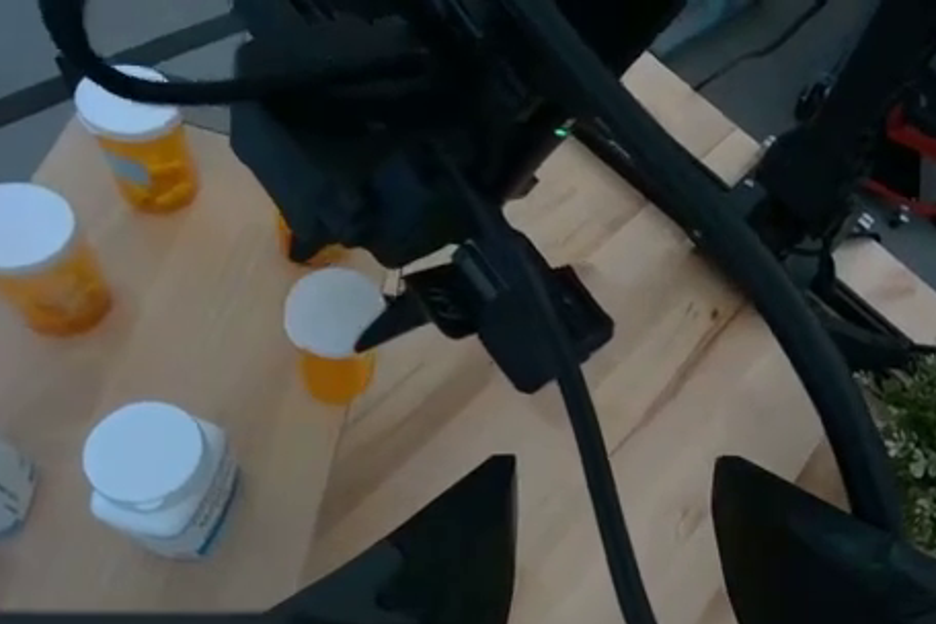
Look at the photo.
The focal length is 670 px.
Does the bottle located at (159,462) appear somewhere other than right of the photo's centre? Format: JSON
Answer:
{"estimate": "yes"}
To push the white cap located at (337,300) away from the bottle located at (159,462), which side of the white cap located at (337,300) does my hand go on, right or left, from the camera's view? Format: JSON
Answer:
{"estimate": "left"}
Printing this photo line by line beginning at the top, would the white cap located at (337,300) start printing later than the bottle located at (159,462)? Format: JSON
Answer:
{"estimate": "no"}
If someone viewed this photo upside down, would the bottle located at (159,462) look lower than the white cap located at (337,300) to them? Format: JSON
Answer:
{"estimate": "no"}
